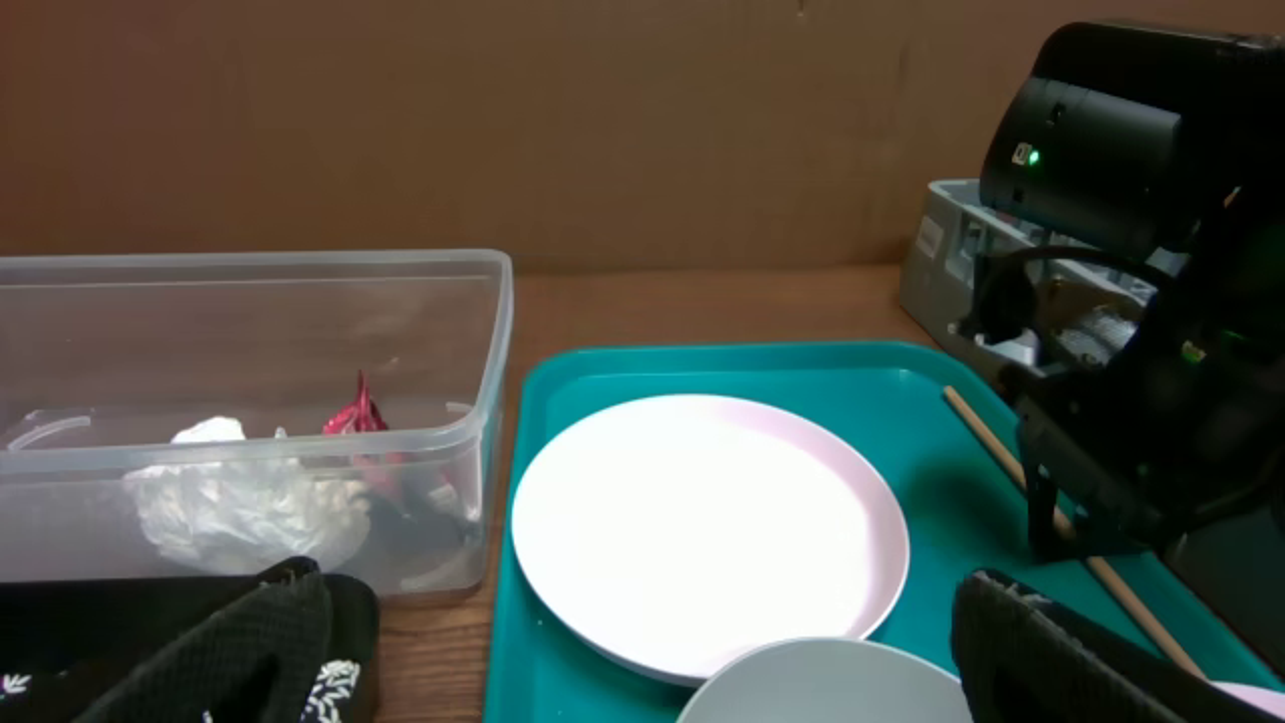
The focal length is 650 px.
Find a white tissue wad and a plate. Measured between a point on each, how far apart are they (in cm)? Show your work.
White tissue wad: at (233, 515), depth: about 24.4 cm
Plate: at (711, 539), depth: about 31.7 cm
Gap across the image: about 19.0 cm
Depth gap = 31.7 - 24.4 = 7.3 cm
Straight-line distance = sqrt(gap across the image^2 + depth gap^2) = sqrt(19.0^2 + 7.3^2) = 20.4 cm
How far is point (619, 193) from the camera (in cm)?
57.4
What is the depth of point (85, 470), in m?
0.218
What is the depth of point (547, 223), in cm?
58.1
